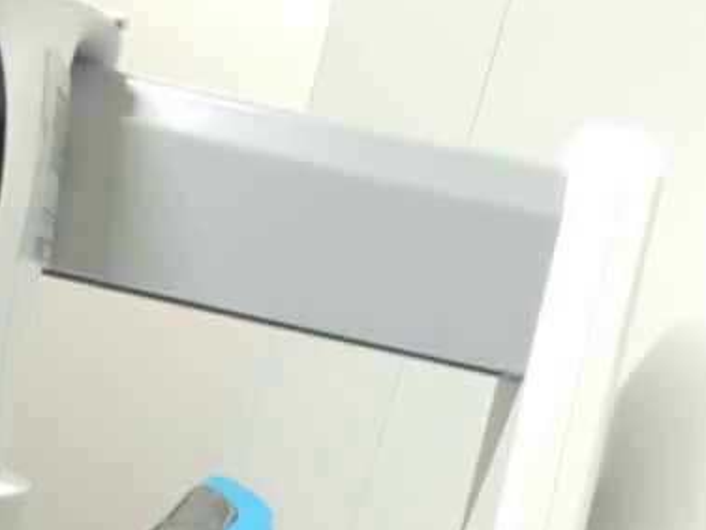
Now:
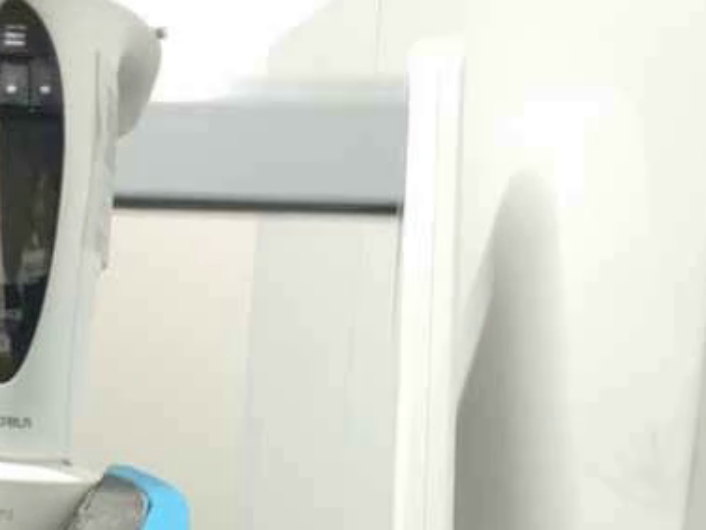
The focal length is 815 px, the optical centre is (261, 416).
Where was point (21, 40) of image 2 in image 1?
moved
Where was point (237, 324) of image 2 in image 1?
hidden
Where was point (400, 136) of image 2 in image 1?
[540, 268]
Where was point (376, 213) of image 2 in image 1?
[475, 371]
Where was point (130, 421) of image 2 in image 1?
[102, 346]
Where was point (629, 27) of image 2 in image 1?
out of view
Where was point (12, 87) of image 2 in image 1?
moved
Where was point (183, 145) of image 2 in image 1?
[199, 217]
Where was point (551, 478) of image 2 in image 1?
out of view
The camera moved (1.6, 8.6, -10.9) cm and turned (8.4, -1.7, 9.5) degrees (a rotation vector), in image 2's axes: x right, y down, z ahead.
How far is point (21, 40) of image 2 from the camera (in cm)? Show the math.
In image 1: it moved, so can't triangulate
Depth by eye: about 11.6 cm
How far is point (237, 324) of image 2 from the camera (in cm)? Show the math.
In image 1: hidden, so can't triangulate
Depth by eye: about 113.1 cm
